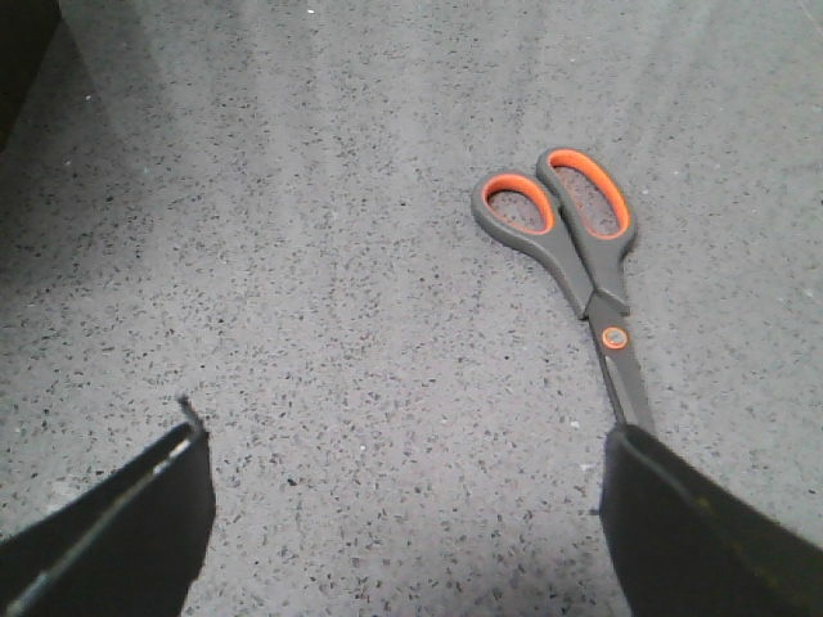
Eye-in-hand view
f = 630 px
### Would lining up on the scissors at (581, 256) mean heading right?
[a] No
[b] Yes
[b] Yes

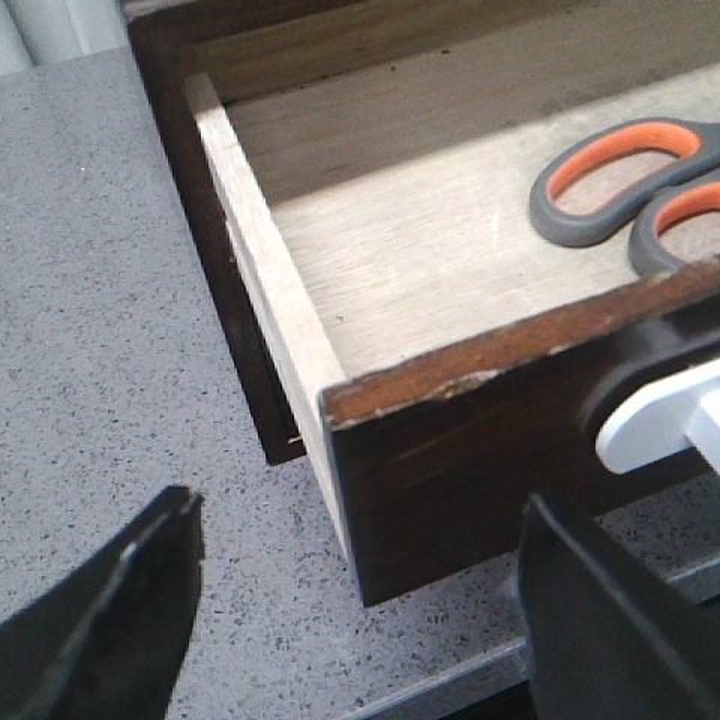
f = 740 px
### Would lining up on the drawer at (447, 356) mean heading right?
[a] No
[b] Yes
[b] Yes

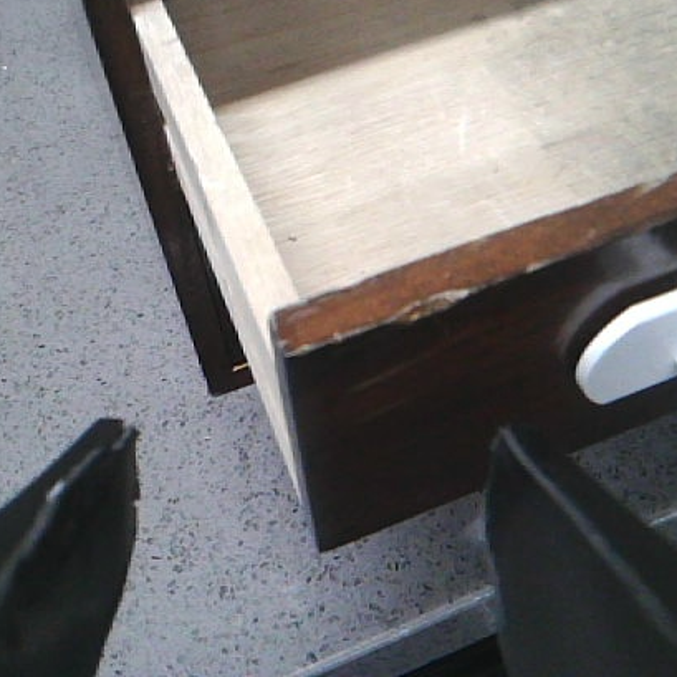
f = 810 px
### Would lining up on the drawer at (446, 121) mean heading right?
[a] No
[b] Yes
[b] Yes

